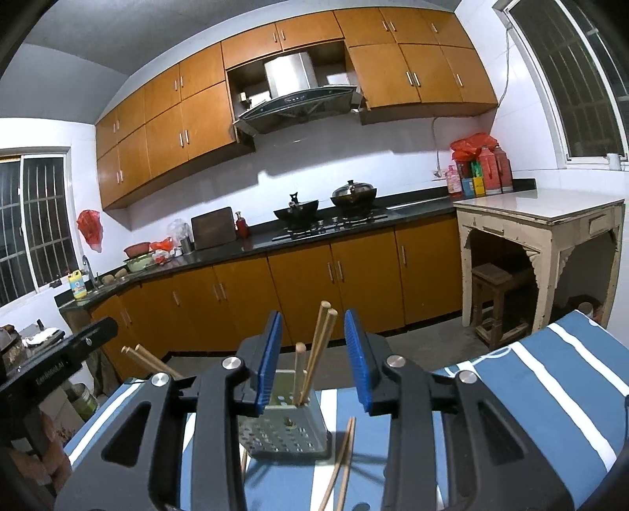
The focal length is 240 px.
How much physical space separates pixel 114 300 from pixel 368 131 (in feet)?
7.563

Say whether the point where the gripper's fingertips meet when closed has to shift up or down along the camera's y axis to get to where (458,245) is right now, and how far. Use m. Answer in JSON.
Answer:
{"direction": "up", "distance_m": 0.097}

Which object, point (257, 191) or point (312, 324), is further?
point (257, 191)

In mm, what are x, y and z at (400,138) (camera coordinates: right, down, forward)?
(685, -930, 1694)

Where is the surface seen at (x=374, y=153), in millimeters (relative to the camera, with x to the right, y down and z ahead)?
(475, -799, 1745)

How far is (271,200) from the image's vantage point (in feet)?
6.240

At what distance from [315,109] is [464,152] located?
1.185 m

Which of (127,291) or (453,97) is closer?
(453,97)

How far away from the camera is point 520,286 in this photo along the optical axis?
874 mm

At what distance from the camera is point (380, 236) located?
133.3cm

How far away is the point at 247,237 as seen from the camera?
1922 millimetres

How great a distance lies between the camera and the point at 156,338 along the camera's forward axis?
1.609 m

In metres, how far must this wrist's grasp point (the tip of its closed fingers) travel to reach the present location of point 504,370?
0.422

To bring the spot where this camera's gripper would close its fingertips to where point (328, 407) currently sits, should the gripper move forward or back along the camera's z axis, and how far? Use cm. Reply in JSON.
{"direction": "forward", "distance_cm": 23.3}

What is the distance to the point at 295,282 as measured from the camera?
1444mm

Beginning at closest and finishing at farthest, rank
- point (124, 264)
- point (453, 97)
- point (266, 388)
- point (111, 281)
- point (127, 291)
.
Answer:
point (266, 388) < point (453, 97) < point (127, 291) < point (111, 281) < point (124, 264)

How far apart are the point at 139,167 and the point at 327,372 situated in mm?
2119

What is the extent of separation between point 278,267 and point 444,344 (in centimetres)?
110.8

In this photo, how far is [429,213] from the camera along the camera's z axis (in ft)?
4.171

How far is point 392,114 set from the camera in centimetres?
150.9

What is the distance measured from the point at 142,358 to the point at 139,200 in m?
2.565

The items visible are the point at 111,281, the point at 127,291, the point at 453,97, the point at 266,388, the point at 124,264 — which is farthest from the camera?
the point at 124,264

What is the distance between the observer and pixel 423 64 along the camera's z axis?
119.7 centimetres

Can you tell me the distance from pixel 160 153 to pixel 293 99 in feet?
3.690

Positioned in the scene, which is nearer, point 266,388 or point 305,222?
point 266,388

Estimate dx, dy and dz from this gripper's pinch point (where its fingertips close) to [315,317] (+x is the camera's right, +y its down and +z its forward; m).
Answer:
(0.009, 0.354, 1.370)

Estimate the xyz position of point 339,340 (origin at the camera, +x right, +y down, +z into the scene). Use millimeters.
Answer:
(166, 570, 1550)
